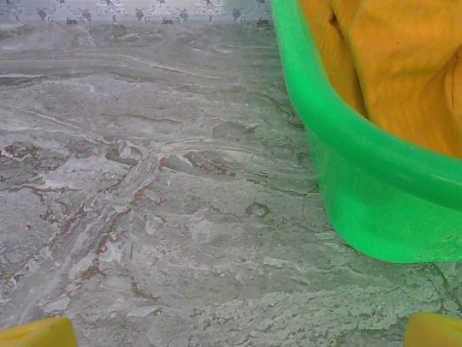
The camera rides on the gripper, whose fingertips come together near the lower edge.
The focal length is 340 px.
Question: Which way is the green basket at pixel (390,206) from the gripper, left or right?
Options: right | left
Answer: right

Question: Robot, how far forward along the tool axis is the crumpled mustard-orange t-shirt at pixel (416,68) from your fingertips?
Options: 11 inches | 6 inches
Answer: 6 inches

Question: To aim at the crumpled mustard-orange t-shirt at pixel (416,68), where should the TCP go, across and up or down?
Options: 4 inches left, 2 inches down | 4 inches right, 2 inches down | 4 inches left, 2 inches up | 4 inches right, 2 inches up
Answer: 4 inches right, 2 inches up

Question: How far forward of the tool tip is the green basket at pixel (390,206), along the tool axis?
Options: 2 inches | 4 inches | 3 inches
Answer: 2 inches

